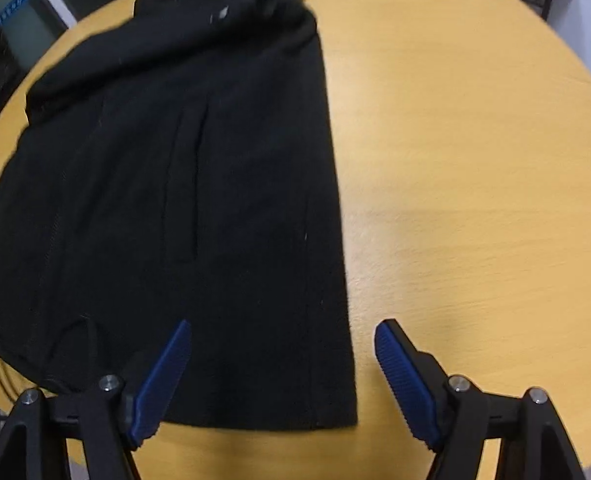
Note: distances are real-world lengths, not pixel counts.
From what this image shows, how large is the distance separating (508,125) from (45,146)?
0.536 m

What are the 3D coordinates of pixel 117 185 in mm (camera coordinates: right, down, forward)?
(-149, -46, 220)

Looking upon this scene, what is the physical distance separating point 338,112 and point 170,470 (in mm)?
294

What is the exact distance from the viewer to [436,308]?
0.160 metres

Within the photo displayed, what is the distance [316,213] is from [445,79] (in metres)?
0.193

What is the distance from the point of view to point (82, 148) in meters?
0.262

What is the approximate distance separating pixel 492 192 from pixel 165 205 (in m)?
0.232

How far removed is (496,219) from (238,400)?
0.657ft

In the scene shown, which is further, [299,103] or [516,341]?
[299,103]

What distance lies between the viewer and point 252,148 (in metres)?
0.201

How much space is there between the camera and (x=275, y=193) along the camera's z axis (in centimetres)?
18.5

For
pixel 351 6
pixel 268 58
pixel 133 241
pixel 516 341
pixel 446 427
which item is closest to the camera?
pixel 446 427

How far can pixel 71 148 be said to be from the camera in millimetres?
270

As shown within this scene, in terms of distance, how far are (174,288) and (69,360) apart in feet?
0.373

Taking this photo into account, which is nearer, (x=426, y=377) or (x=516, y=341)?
(x=426, y=377)

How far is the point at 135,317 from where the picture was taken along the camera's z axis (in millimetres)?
174

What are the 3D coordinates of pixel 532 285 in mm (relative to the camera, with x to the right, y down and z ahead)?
(155, 29, 151)

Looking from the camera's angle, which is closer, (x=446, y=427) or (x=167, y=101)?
(x=446, y=427)

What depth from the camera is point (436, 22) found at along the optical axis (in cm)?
27.9

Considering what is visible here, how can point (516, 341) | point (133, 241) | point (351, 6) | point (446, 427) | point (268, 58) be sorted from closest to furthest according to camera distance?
1. point (446, 427)
2. point (516, 341)
3. point (133, 241)
4. point (268, 58)
5. point (351, 6)

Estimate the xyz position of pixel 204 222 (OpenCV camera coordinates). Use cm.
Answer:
(-5.7, -1.1, 18.6)

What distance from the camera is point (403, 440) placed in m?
0.135

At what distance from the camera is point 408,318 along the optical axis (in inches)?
6.33
